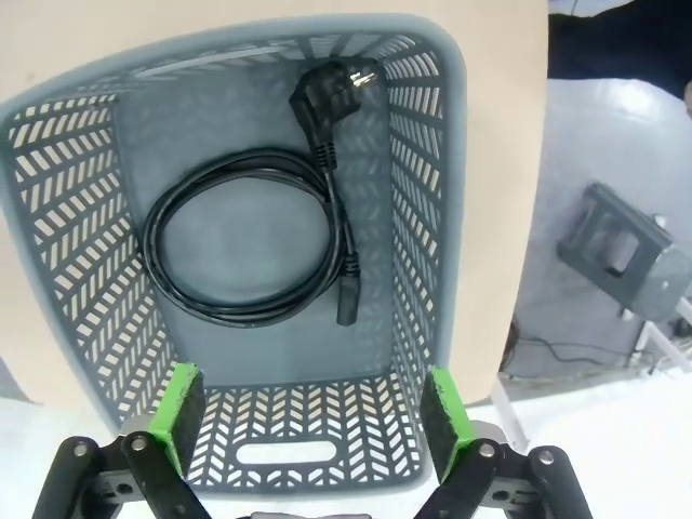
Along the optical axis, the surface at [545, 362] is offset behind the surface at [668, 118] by fifty centimetres.
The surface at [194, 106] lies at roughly twenty-four centimetres from the camera.
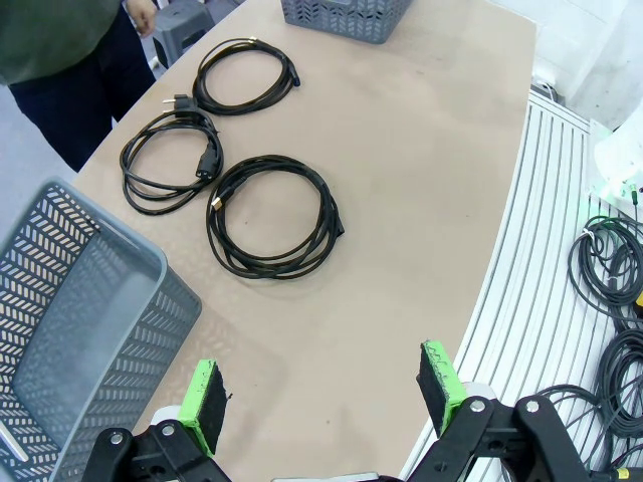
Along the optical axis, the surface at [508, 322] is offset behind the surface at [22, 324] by seventeen centimetres.
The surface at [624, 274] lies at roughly fifty-four centimetres from the camera.
